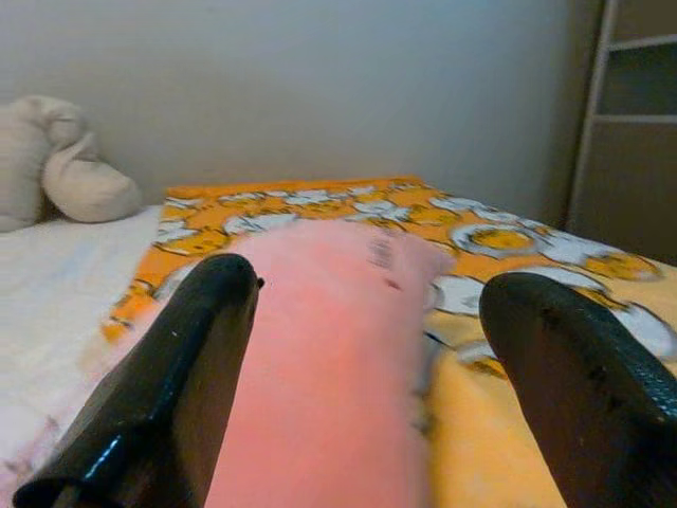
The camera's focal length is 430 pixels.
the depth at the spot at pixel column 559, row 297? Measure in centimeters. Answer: 8.4cm
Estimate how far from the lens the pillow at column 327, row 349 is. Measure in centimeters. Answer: 23.4cm
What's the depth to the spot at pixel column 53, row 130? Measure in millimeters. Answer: 1004mm
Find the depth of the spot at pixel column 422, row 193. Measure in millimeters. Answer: 1183mm
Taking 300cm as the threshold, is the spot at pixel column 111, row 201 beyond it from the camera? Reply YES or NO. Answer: NO
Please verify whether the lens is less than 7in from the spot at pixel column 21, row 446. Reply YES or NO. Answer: NO
